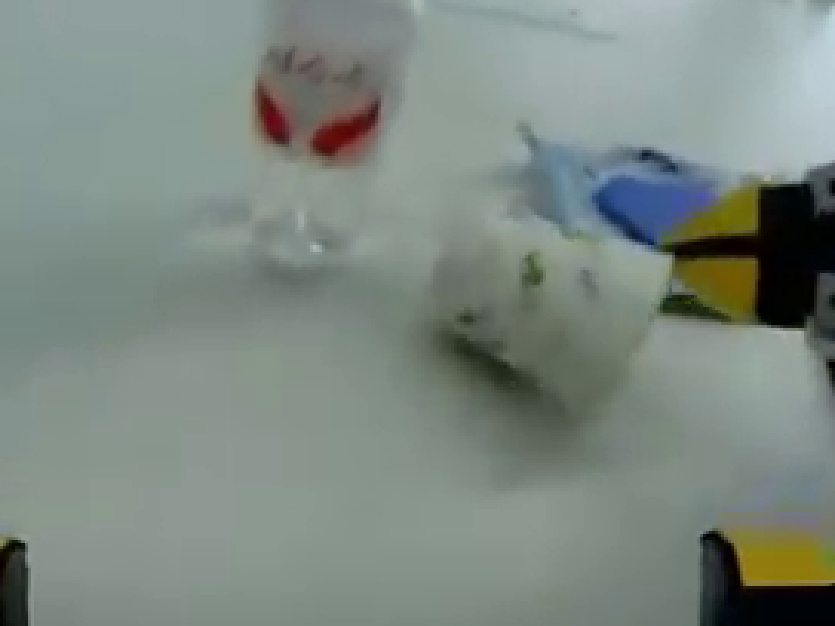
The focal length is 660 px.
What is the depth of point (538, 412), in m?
0.256
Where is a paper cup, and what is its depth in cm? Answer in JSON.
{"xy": [557, 302], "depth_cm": 22.7}
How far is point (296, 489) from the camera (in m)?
0.217
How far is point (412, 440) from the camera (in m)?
0.237
